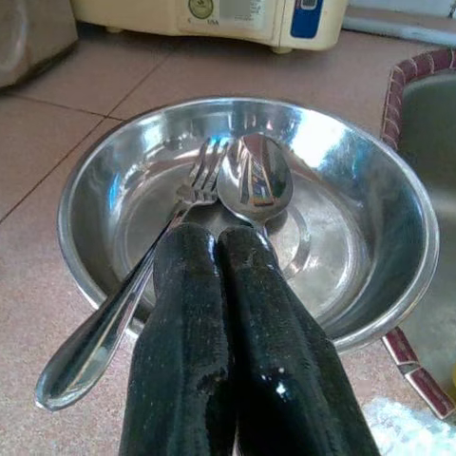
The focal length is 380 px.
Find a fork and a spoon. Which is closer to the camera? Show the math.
Fork: pixel (82, 358), depth ≈ 11.5 cm
Spoon: pixel (256, 180), depth ≈ 19.5 cm
Compare the depths: 11.5 < 19.5
Answer: fork
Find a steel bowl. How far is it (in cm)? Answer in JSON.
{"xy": [354, 239], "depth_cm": 18.6}
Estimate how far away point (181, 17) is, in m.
0.298
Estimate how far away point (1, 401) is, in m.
0.148
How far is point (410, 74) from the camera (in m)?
0.314
